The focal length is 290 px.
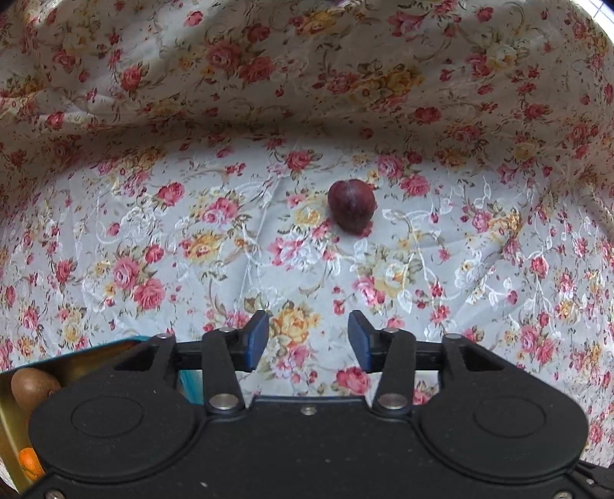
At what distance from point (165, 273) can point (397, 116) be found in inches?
9.68

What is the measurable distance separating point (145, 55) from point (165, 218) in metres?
0.144

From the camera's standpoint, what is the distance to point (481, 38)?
14.8 centimetres

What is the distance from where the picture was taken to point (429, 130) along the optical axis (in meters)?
0.247

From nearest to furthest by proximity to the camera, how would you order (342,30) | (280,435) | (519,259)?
(280,435), (342,30), (519,259)

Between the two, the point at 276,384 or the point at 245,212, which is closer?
the point at 276,384

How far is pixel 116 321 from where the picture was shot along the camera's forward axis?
7.63 inches

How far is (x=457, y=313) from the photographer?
0.215 metres

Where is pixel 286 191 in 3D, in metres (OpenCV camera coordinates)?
(-0.020, -0.049, 0.237)

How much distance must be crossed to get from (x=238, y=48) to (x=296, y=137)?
104 millimetres

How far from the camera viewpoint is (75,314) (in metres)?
0.191

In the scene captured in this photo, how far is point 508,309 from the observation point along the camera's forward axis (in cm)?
21.8

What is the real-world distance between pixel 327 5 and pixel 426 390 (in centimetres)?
29.9

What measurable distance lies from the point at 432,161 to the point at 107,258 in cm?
32.2

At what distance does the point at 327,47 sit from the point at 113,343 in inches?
10.53

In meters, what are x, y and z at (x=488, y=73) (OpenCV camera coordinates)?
(0.148, -0.146, 0.168)

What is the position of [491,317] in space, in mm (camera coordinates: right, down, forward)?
(163, 61, 215)

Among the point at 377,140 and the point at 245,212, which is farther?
the point at 377,140

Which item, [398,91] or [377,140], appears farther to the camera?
[377,140]

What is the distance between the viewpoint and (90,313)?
193 millimetres

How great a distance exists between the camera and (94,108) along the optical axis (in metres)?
0.182

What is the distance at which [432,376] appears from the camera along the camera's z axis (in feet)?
0.638

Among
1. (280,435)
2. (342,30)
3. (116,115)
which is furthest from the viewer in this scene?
(116,115)
